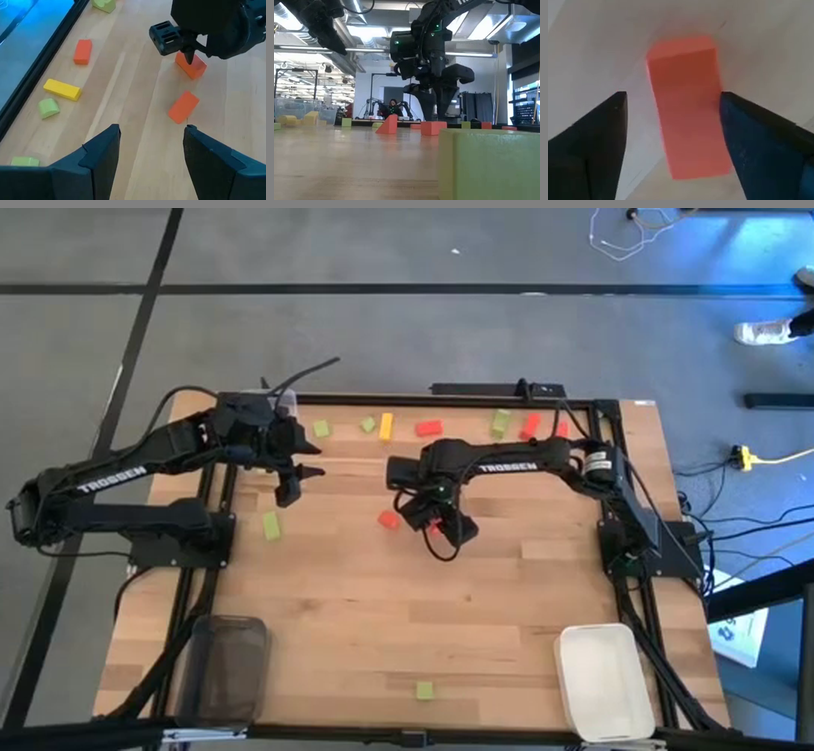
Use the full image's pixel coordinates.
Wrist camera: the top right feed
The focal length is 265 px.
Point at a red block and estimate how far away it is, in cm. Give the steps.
Location: (684, 104)
Edges: (679, 38), (697, 178)
Apparent size = √((697 - 679)² + (178 - 38)²) = 141 px
Real size ≈ 6.7 cm
Distance = focal length · real size / apparent size = 265 · 6.7 / 141 = 12.6 cm
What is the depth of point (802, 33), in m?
0.13
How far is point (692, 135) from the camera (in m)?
0.12
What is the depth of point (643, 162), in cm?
15.8
